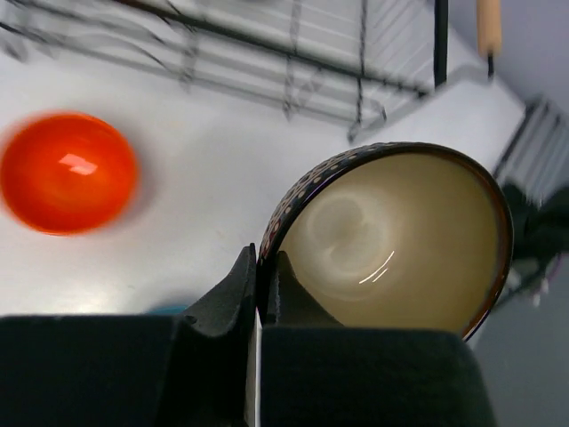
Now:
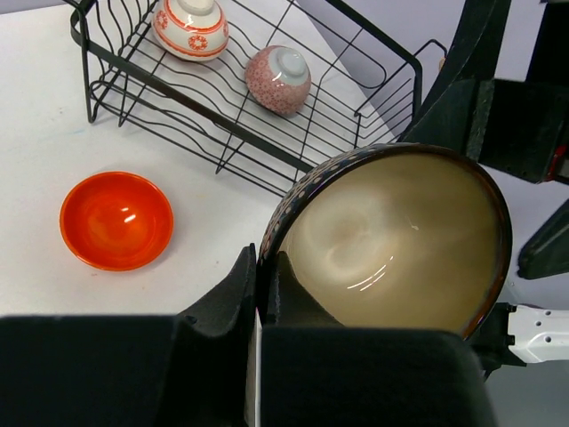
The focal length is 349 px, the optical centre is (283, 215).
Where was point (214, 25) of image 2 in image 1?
out of view
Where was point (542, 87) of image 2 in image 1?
moved
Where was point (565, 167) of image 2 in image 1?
moved
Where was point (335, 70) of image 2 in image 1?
out of view
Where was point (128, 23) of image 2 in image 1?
out of view
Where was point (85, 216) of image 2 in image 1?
[31, 176]
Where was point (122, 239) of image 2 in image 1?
[85, 194]
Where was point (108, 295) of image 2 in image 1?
[90, 260]
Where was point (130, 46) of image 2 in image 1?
out of view
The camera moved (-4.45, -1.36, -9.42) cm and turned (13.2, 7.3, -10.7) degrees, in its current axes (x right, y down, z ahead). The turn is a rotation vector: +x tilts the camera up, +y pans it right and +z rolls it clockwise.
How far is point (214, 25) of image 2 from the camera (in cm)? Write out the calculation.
Same point in image 1: out of view, so can't triangulate
Estimated depth ~ 49.3 cm
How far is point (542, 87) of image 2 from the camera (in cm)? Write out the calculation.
Same point in image 1: it moved, so can't triangulate
Estimated depth ~ 17.3 cm
